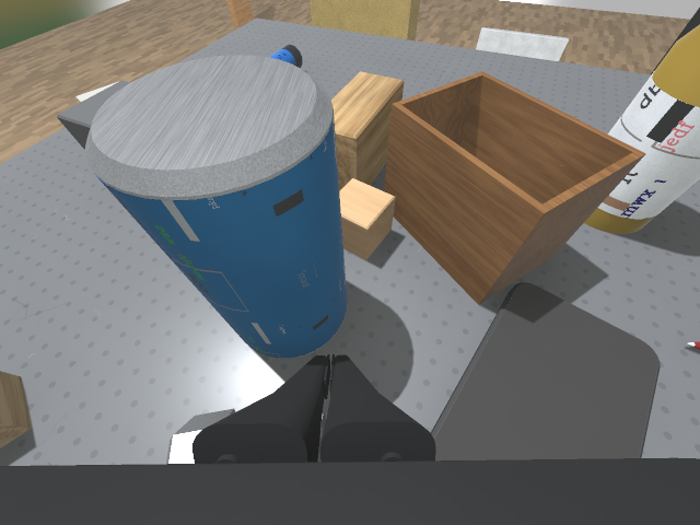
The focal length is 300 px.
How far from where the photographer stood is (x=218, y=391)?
0.154 m

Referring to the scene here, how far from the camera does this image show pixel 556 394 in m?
0.141

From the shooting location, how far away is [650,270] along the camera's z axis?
0.616 feet

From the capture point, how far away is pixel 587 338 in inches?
6.13

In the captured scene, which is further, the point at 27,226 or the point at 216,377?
the point at 27,226

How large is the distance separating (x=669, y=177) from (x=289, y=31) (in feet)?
1.567

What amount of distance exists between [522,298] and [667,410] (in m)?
0.079

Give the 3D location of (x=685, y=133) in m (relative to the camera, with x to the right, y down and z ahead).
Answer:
(0.169, -0.065, 0.150)

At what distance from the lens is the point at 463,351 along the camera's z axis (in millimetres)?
162

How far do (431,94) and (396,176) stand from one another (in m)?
0.049

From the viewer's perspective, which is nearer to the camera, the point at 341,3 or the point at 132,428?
the point at 132,428

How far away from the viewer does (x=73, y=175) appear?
0.258 metres

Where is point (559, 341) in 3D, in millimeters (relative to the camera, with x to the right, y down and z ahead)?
(109, 41, 155)

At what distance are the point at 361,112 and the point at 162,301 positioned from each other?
17.4 cm

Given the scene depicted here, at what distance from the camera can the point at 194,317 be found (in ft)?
0.583

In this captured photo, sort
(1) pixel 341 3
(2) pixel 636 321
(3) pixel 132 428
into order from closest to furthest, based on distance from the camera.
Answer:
(3) pixel 132 428 < (2) pixel 636 321 < (1) pixel 341 3

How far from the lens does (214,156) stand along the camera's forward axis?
6.6 cm
